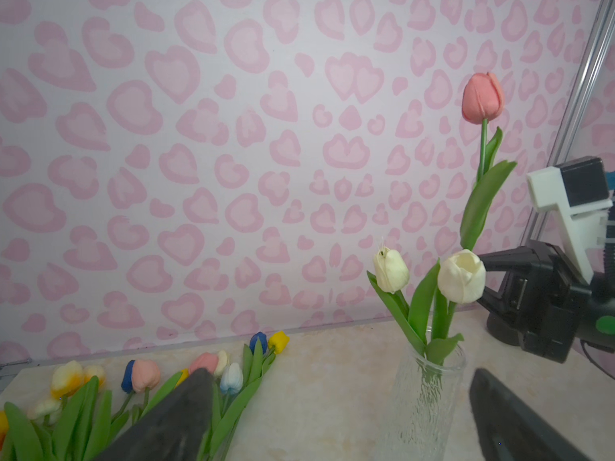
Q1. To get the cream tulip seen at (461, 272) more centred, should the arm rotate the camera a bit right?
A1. yes

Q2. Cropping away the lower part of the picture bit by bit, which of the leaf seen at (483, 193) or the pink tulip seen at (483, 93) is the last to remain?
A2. the pink tulip

